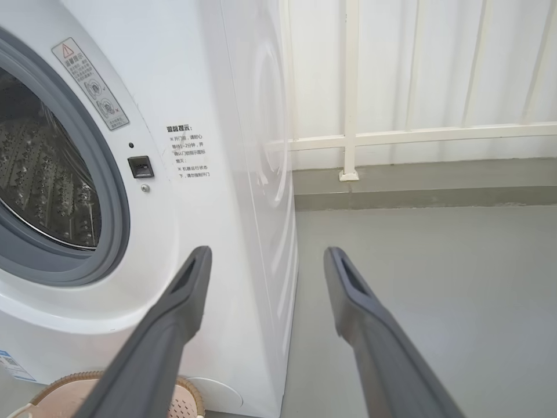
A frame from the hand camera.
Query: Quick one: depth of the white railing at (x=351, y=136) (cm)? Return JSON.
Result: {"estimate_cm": 115.7}
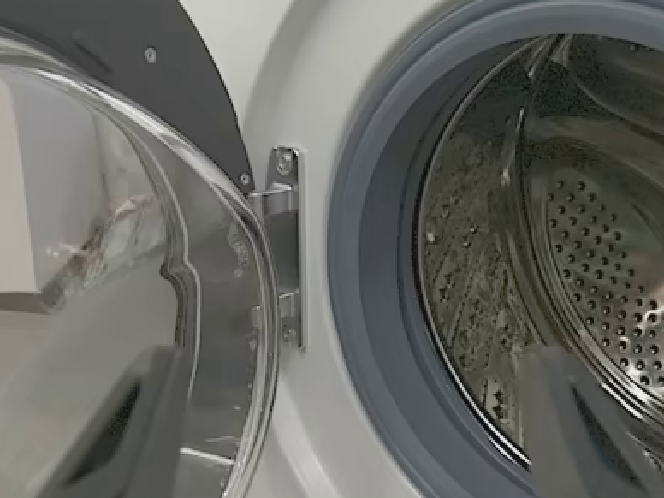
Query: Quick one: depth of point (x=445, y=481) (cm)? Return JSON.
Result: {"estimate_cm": 54.0}
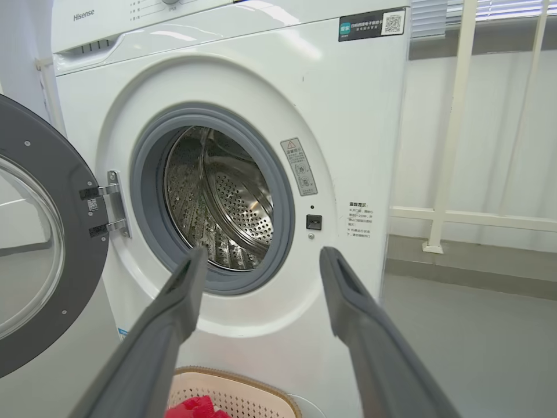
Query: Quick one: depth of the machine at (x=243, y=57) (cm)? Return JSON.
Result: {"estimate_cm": 38.9}
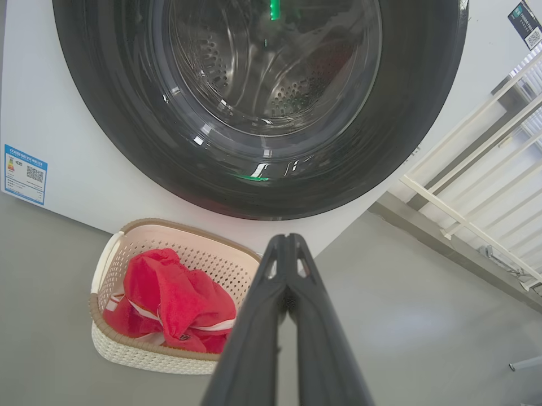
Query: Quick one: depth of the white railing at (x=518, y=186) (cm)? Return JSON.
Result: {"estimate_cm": 148.4}
